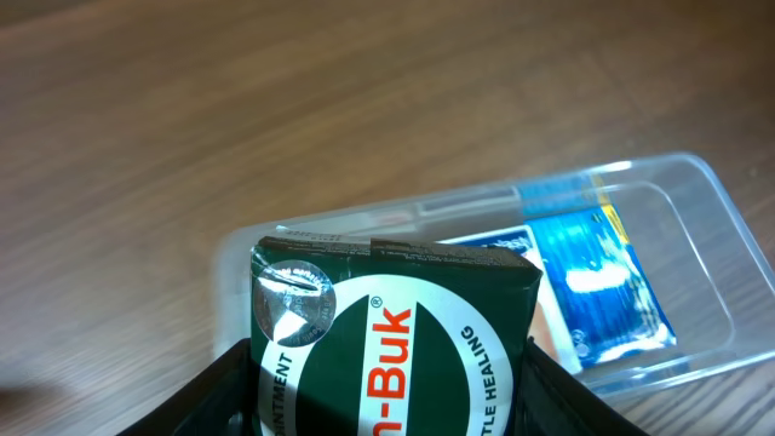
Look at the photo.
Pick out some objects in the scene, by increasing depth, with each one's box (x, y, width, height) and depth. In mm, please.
- blue foil packet: [443, 205, 233, 168], 278 mm
- clear plastic container: [214, 154, 561, 243], 338 mm

